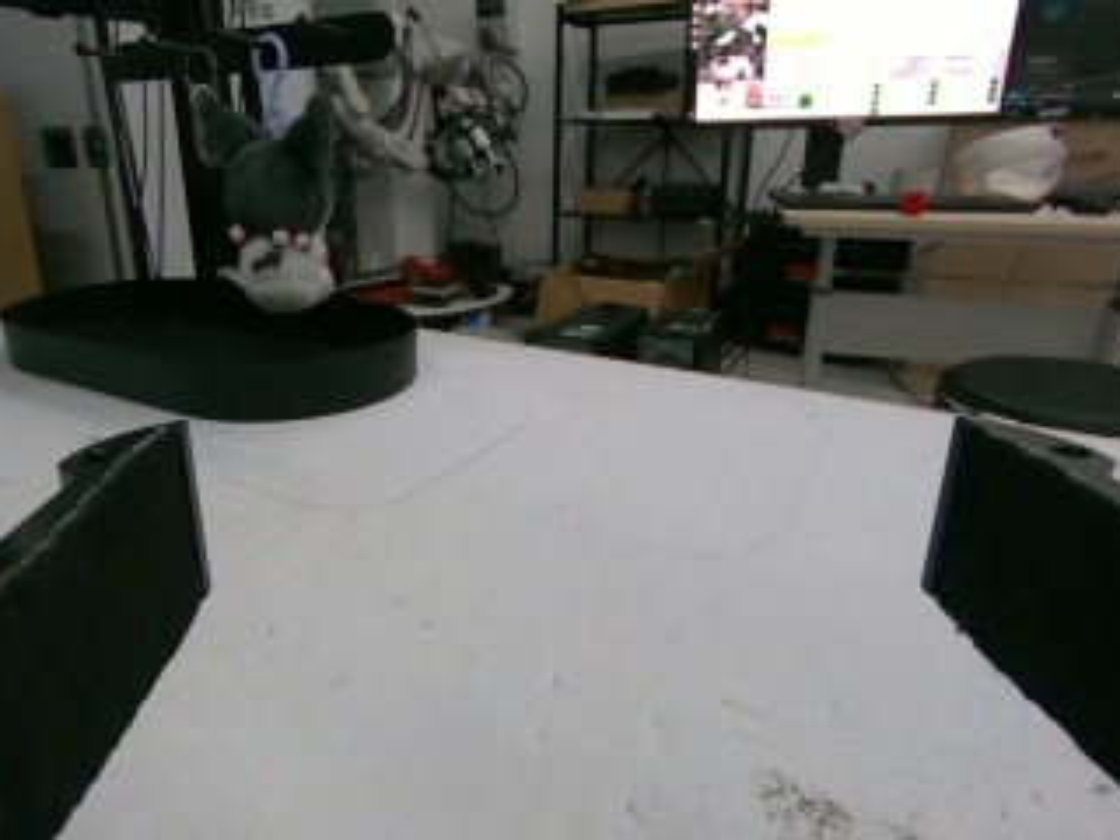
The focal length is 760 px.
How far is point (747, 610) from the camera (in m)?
0.231
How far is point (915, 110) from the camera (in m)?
1.498
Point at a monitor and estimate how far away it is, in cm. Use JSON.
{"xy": [806, 61], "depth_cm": 153.4}
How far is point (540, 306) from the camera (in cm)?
283.6
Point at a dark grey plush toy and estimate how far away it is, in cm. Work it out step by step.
Pixel: (278, 166)
Edge pixels: (257, 302), (265, 130)
Size in pixels = √((265 - 257)² + (302 - 130)²) = 172 px
Physical size ≈ 10.2 cm
Distance from the camera = focal length × physical size / size in pixels = 760 × 10.2 / 172 = 45.1 cm
